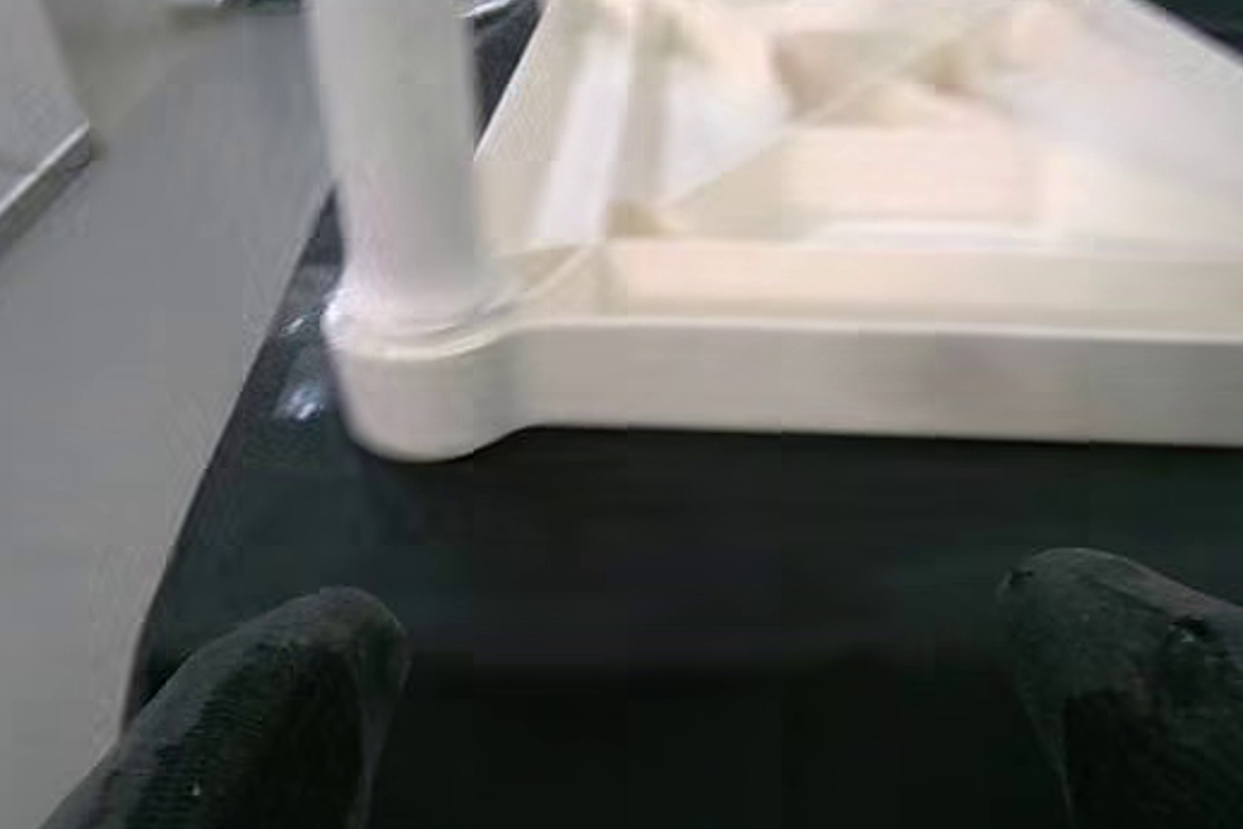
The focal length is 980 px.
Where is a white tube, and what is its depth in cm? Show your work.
Location: (390, 37)
Edges: (327, 136), (473, 123)
Size in the image = √((473 − 327)² + (136 − 123)²) = 147 px
True size ≈ 3.5 cm
Distance = focal length × true size ÷ size in the image = 980 × 3.5 ÷ 147 = 23.3 cm
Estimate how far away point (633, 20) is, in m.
0.567
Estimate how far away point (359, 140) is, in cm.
22.8
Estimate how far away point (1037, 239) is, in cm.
37.9
